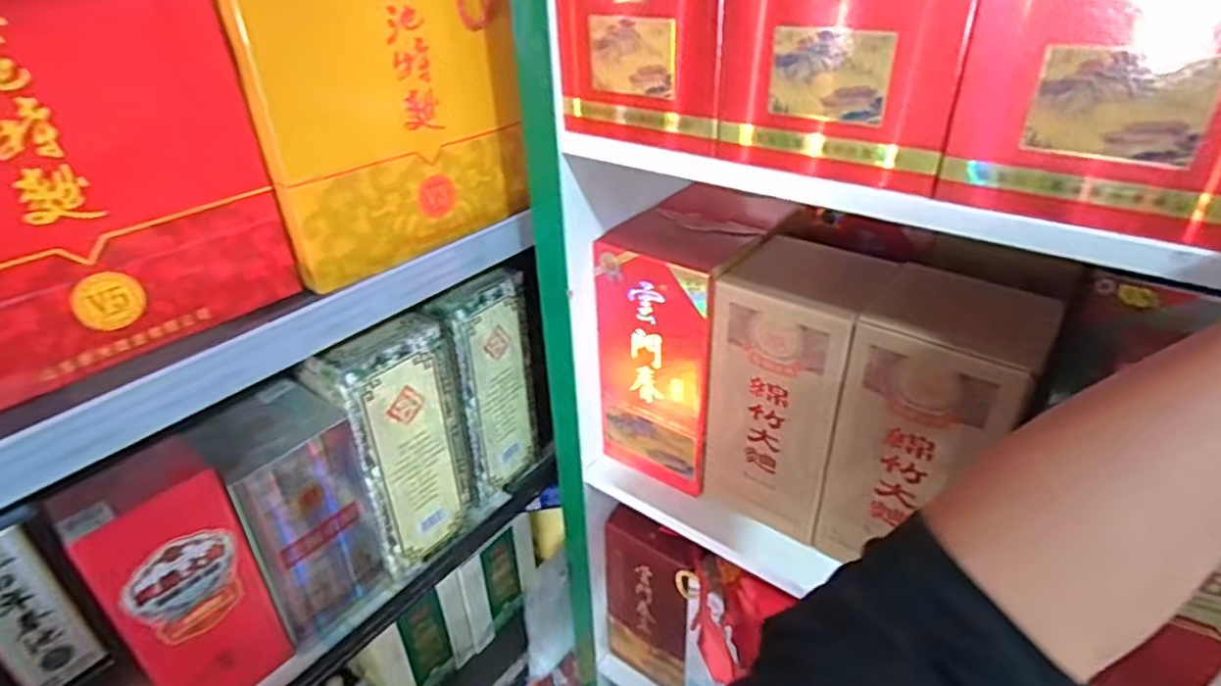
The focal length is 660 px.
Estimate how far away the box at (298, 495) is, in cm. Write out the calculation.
Edges: (244, 396), (356, 604)
Actual size ≈ 23.3 cm
Size in pixels = √((356 − 244)² + (604 − 396)²) = 236 px
Depth = focal length × actual size / size in pixels = 660 × 23.3 / 236 = 65.2 cm
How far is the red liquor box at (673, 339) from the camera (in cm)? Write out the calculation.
Edges: (712, 185), (616, 459)
Actual size ≈ 31.9 cm
Size in pixels = √((712 − 616)² + (459 − 185)²) = 290 px
Depth = focal length × actual size / size in pixels = 660 × 31.9 / 290 = 72.6 cm
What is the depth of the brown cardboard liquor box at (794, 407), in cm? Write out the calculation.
Edges: (821, 244), (739, 509)
Actual size ≈ 28.1 cm
Size in pixels = √((821 − 739)² + (509 − 244)²) = 277 px
Depth = focal length × actual size / size in pixels = 660 × 28.1 / 277 = 67.0 cm
